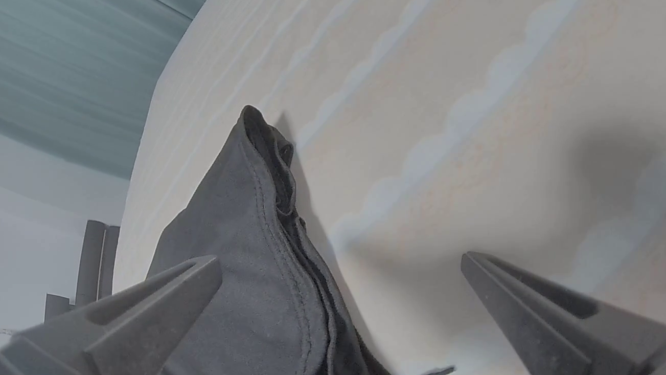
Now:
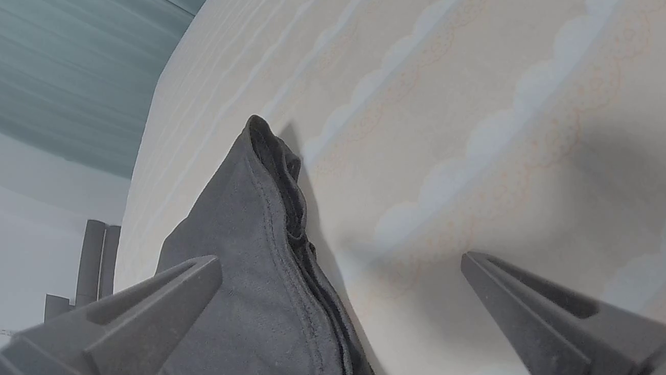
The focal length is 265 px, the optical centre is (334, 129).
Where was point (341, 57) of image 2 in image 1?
[310, 73]
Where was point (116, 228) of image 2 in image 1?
[116, 228]
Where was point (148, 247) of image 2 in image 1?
[147, 243]
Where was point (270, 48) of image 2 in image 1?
[255, 60]
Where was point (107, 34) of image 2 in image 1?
[107, 37]
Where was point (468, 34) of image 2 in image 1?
[413, 56]
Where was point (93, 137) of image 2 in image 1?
[93, 138]
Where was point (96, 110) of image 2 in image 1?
[96, 111]
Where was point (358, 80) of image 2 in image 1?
[322, 96]
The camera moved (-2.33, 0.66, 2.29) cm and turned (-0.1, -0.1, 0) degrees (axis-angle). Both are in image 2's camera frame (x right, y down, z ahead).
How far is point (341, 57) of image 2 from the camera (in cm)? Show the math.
Same point in image 1: (310, 73)
Lens distortion: small
Without the rotation = (310, 73) rotated by (0.1, 0.1, 0) degrees = (310, 73)
Parallax in x = 310 − 341 = -31 px
Pixels from centre = 310 − 334 = -24 px
Depth = (focal length × move right − pixels from centre × move ahead) ÷ parallax = (265 × (-2.33) − (-24) × 2.29) ÷ (-31) = (-617.45 − (-54.96)) ÷ (-31) = -562.49 ÷ (-31) = 18.1 cm
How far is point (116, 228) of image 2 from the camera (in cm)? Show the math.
Same point in image 1: (116, 228)
Lens distortion: too large to triangulate
Depth ≈ 165.4 cm
